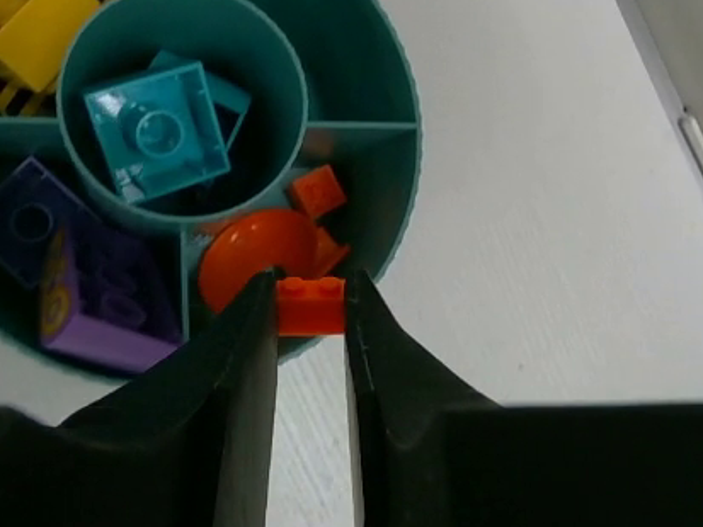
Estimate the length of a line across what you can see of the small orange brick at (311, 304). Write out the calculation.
Real size ≈ 1.2 cm
Edges: (311, 279), (311, 337)
Apparent size = 337 − 279 = 58 px
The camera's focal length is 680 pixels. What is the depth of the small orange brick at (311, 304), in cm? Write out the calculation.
Depth = focal length × real size ÷ apparent size = 680 × 1.2 ÷ 58 = 14.1 cm
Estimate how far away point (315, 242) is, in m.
0.241
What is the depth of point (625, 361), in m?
0.337
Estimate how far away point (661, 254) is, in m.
0.352
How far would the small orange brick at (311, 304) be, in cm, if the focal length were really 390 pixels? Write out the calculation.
Depth = focal length × real size ÷ apparent size = 390 × 1.2 ÷ 58 = 8.1 cm
